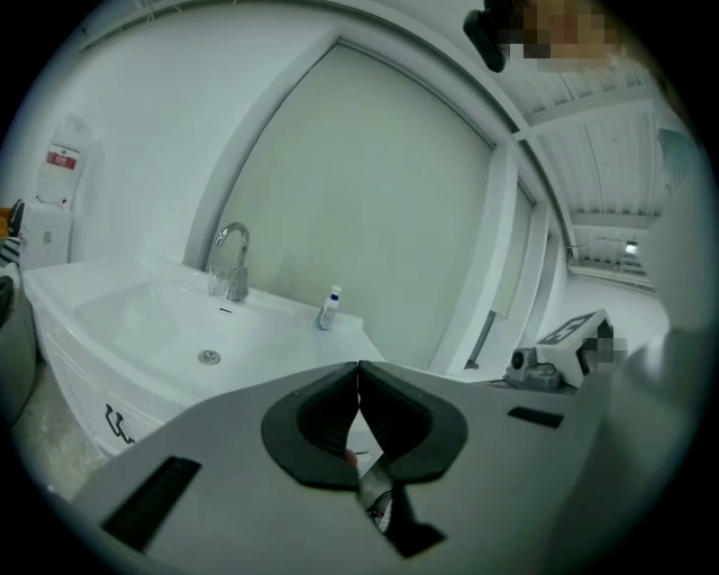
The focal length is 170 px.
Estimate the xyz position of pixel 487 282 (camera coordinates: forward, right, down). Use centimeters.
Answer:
(99.6, 89.5, -0.9)

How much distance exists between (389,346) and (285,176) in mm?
1090

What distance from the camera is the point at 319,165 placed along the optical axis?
27.99 inches

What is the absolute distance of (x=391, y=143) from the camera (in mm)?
792

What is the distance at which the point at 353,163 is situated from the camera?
75.6 cm

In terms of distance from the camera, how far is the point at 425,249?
3.182 ft

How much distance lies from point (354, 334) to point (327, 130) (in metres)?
0.99

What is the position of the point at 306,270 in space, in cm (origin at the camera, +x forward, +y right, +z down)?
(78.2, -24.0, -6.5)

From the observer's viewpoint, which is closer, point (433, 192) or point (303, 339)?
point (303, 339)

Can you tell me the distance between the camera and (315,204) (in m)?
0.74

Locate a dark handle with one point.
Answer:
(116, 428)

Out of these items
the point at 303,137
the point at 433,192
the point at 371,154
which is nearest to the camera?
the point at 303,137

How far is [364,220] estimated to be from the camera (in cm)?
82.7

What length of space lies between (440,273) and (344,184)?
79.2cm

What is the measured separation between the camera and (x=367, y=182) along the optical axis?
79.7 cm

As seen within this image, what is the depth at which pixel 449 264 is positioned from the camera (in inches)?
41.45

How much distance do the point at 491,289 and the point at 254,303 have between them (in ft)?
4.64

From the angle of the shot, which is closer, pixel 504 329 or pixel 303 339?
pixel 303 339
